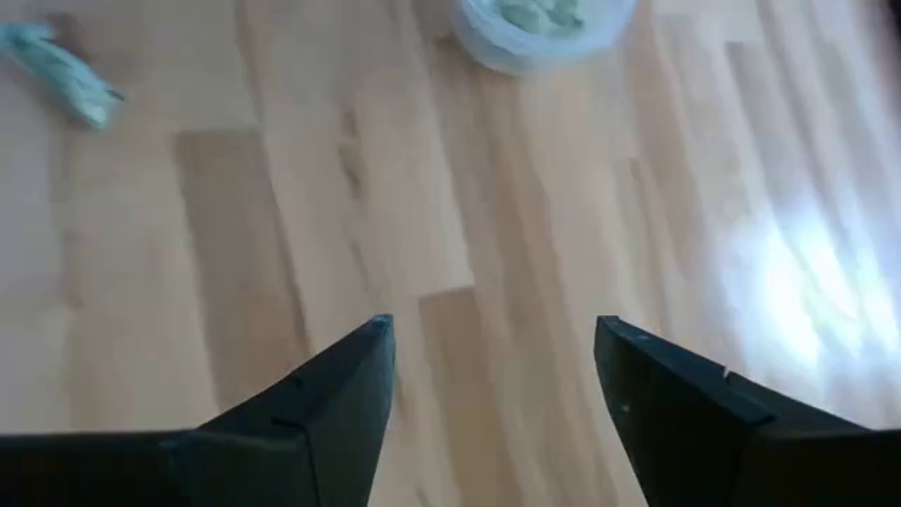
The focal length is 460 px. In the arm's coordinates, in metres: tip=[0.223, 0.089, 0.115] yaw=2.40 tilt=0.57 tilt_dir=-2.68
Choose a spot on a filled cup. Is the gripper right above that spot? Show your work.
Filled cup: pixel (544, 26)
Going straight down, the gripper lands at: (417, 333)
Offset right in the picture ~ 0.055 m
Offset up in the picture ~ 0.153 m
Picture right, in the arm's axes = (cos(yaw), sin(yaw)) = (cos(2.40), sin(2.40)) = (-0.737, 0.675)
Picture up, in the arm's axes = (-sin(yaw), cos(yaw)) = (-0.675, -0.737)
Move = offset right * picture right + offset up * picture up = 0.055 * (-0.737, 0.675) + 0.153 * (-0.675, -0.737) = (-0.144, -0.076) m
Goal = tip + move = (0.223, 0.089) + (-0.144, -0.076) = (0.079, 0.013) m
Distance to move = sqrt((-0.144)**2 + (-0.076)**2) = 0.163 m
Lined up (within 0.02 m)? 0.163 >= 0.02, so no
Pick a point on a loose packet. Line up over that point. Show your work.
Loose packet: pixel (58, 64)
Going straight down, the gripper lands at: (417, 333)
Offset right in the picture ~ -0.167 m
Offset up in the picture ~ 0.117 m
Picture right, in the arm's axes = (cos(yaw), sin(yaw)) = (cos(2.40), sin(2.40)) = (-0.737, 0.675)
Picture up, in the arm's axes = (-sin(yaw), cos(yaw)) = (-0.675, -0.737)
Move = offset right * picture right + offset up * picture up = -0.167 * (-0.737, 0.675) + 0.117 * (-0.675, -0.737) = (0.044, -0.199) m
Goal = tip + move = (0.223, 0.089) + (0.044, -0.199) = (0.267, -0.110) m
Distance to move = sqrt(0.044**2 + (-0.199)**2) = 0.204 m
Already lined up (within 0.02 m)? 0.204 >= 0.02, so no
